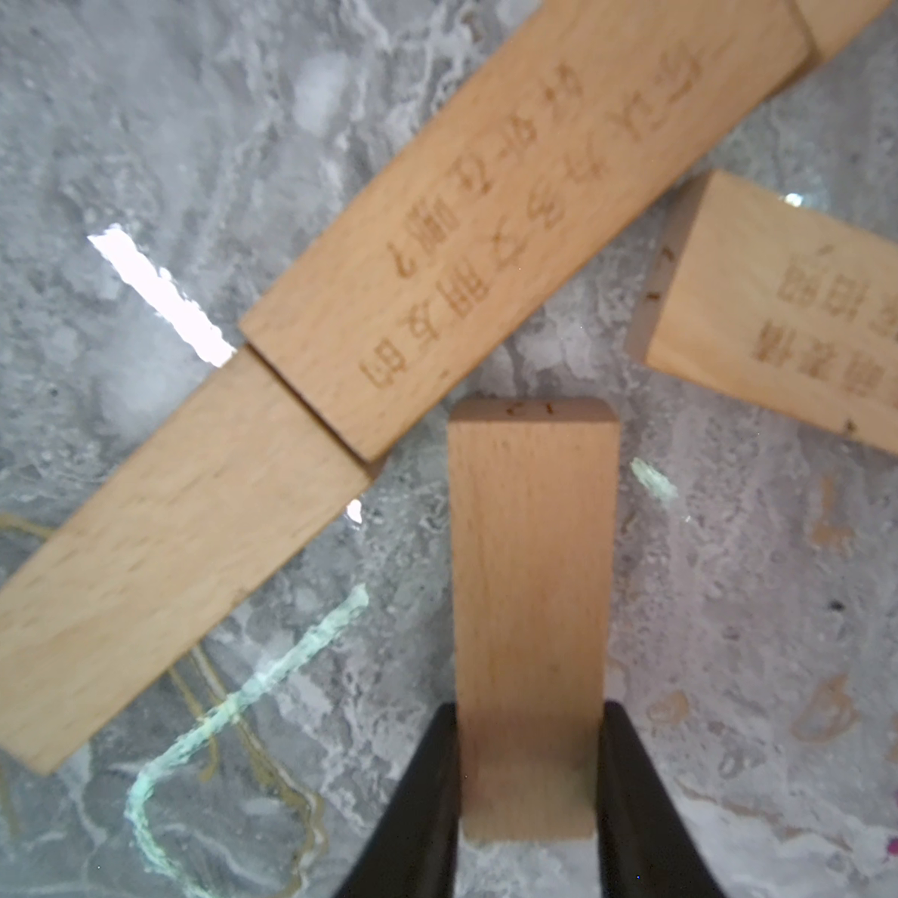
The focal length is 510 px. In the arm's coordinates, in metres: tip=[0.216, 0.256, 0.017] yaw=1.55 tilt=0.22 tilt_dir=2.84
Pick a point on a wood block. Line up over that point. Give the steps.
Wood block: pixel (244, 473)
Where the gripper would land: (526, 734)
Offset right in the picture ≈ -0.041 m
Offset up in the picture ≈ 0.051 m
Picture right, in the arm's axes = (cos(yaw), sin(yaw)) = (cos(1.55), sin(1.55)) = (0.021, 1.000)
Picture up, in the arm's axes = (-sin(yaw), cos(yaw)) = (-1.000, 0.021)
Move = offset right × picture right + offset up × picture up = -0.041 × (0.021, 1.000) + 0.051 × (-1.000, 0.021) = (-0.052, -0.040) m
Goal = tip + move = (0.216, 0.256) + (-0.052, -0.040) = (0.164, 0.216) m
Length of the move = √((-0.052)² + (-0.040)²) = 0.066 m
Lined up already (within 0.02 m)? 0.066 ≥ 0.02, so no
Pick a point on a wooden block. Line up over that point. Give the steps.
Wooden block: pixel (792, 313)
Where the gripper would land: (526, 734)
Offset right in the picture ≈ 0.034 m
Offset up in the picture ≈ 0.073 m
Picture right, in the arm's axes = (cos(yaw), sin(yaw)) = (cos(1.55), sin(1.55)) = (0.021, 1.000)
Picture up, in the arm's axes = (-sin(yaw), cos(yaw)) = (-1.000, 0.021)
Move = offset right × picture right + offset up × picture up = 0.034 × (0.021, 1.000) + 0.073 × (-1.000, 0.021) = (-0.072, 0.036) m
Goal = tip + move = (0.216, 0.256) + (-0.072, 0.036) = (0.144, 0.292) m
Length of the move = √((-0.072)² + 0.036²) = 0.080 m
Lined up already (within 0.02 m)? 0.080 ≥ 0.02, so no
